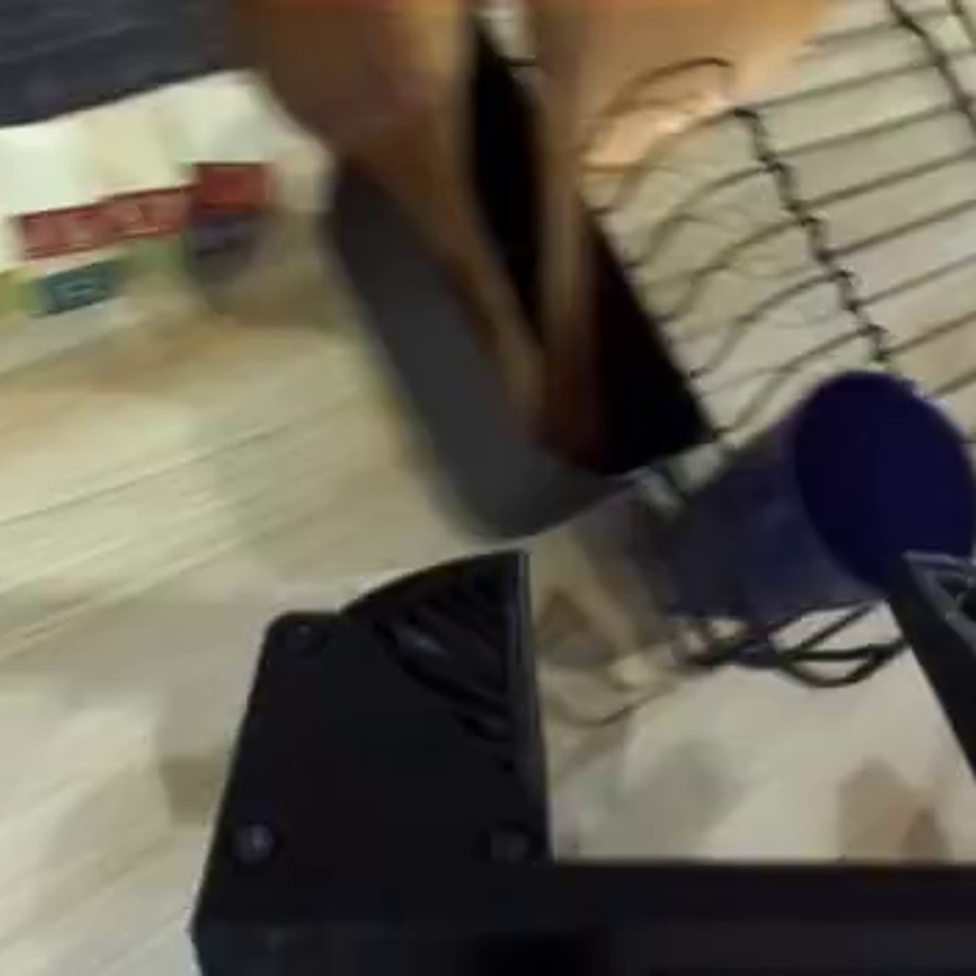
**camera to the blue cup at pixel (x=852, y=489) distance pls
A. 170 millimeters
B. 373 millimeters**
B. 373 millimeters

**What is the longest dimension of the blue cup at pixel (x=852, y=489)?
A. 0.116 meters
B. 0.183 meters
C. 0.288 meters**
A. 0.116 meters

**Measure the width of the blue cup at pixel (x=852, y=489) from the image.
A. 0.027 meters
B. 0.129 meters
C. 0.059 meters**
C. 0.059 meters

